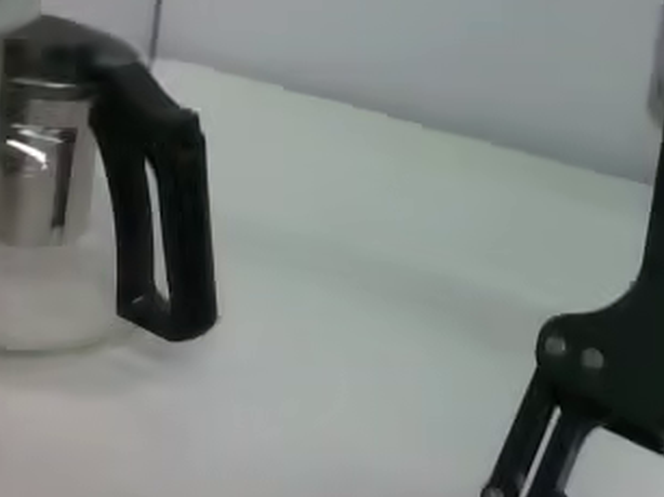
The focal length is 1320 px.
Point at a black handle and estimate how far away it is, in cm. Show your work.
Pixel: (145, 132)
Opposite edges: (137, 61), (177, 339)
Size in the image = sqrt((177 - 137)^2 + (339 - 61)^2) = 281 px
Physical size ≈ 10.9 cm
Distance = focal length * physical size / size in the image = 1320 * 10.9 / 281 = 51.2 cm
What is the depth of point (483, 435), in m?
0.534
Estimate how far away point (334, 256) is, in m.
0.672
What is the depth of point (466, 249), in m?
0.713
